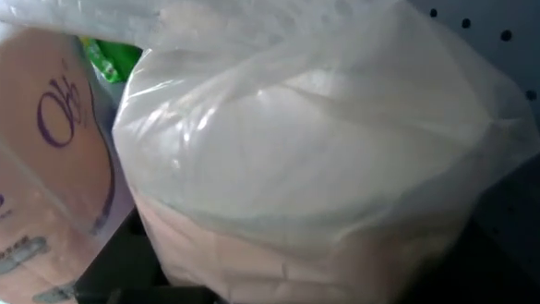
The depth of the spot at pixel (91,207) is 13 cm.
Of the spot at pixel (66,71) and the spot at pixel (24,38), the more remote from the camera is the spot at pixel (66,71).
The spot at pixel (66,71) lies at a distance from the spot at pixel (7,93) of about 4 cm.
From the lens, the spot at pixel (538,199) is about 18 cm away.
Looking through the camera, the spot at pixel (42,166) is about 11 cm away.
